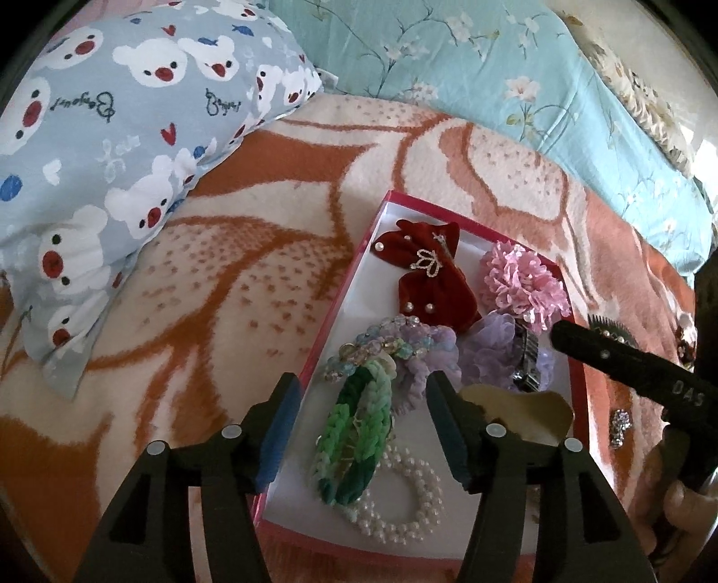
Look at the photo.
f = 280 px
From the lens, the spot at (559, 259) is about 12.4 in away.
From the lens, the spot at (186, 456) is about 2.5 in away.
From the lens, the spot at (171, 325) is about 6.4 in away.
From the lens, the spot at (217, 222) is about 8.7 in away.
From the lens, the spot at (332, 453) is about 4.9 in away.
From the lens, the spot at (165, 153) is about 6.1 in away.
